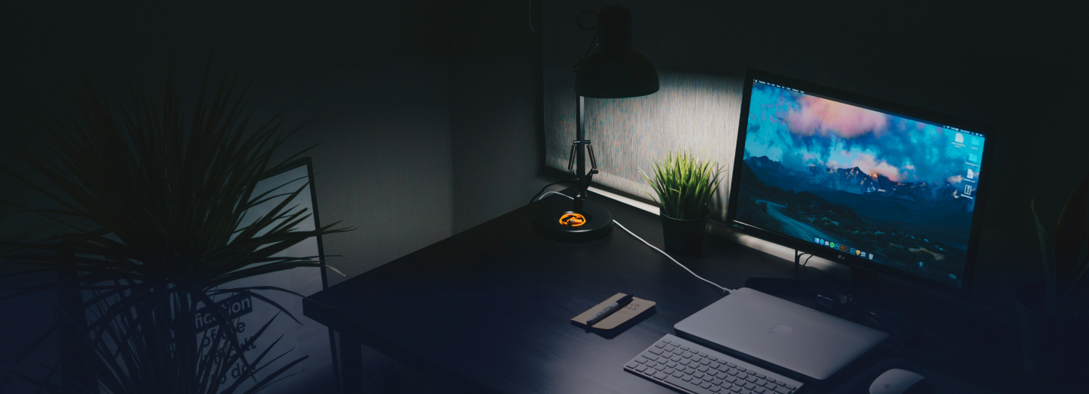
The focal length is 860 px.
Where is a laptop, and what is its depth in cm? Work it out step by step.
Pixel: (780, 333)
Opposite edges: (675, 324), (880, 342)
Size in pixels = sqrt((880 - 675)**2 + (342 - 324)**2) = 206 px
True size ~ 36.0 cm
Depth = focal length * true size / size in pixels = 860 * 36.0 / 206 = 150.3 cm
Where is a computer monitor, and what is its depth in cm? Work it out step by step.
Pixel: (858, 181)
Opposite edges: (739, 135), (978, 224)
Size in pixels = sqrt((978 - 739)**2 + (224 - 135)**2) = 255 px
True size ~ 45.7 cm
Depth = focal length * true size / size in pixels = 860 * 45.7 / 255 = 154.1 cm
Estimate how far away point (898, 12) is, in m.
1.585
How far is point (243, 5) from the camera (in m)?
2.023
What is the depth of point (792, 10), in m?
1.714
